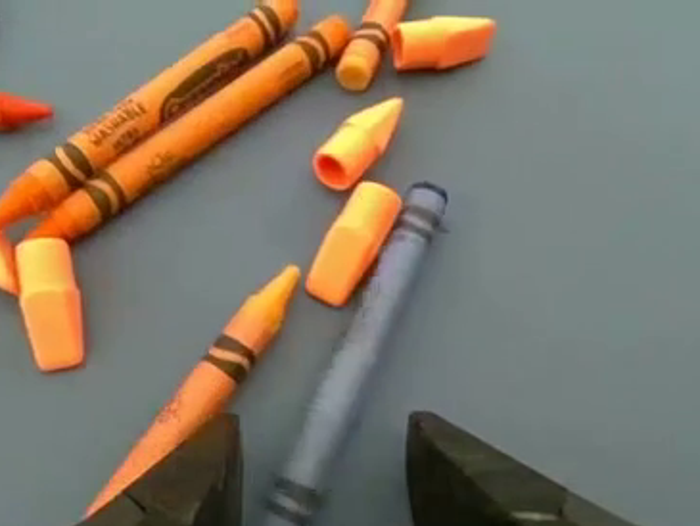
Test item: indicate whether the orange crayon at (215, 375) is located left or right of the gripper.
a. left
b. right
Answer: a
Would a 1 in advance of the TCP along its approach vector fall short of the blue crayon at (351, 375)?
a. No
b. Yes
Answer: a
The orange crayon at (215, 375): does the gripper go up or down in its camera picture to point straight at it?
a. down
b. up
Answer: b
